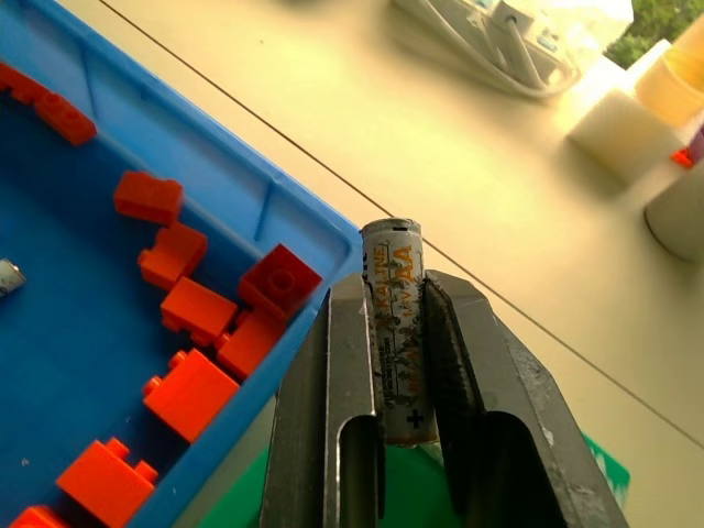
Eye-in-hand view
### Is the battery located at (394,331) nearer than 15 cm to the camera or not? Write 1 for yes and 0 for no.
1

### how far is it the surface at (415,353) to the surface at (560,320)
25.4 cm.

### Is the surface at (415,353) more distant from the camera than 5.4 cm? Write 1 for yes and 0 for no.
1

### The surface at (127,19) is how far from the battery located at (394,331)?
33.7 cm.

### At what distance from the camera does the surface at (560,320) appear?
30.1 cm.

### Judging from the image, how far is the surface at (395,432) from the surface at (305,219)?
13.9 cm.

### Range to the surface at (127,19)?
31.0 cm.

